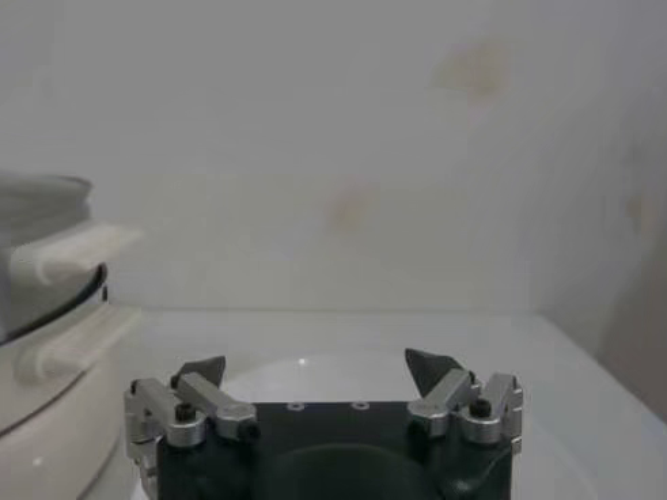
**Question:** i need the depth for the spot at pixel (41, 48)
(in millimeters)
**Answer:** 531 mm.

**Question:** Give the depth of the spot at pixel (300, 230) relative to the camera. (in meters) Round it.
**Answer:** 0.61 m.

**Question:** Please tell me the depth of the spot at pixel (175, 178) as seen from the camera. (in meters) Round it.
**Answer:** 0.58 m.

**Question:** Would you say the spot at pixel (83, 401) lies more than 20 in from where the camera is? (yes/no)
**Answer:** No.

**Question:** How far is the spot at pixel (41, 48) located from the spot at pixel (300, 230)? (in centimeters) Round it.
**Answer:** 40 cm.

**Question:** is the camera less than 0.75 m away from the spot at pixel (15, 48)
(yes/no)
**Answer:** Yes.

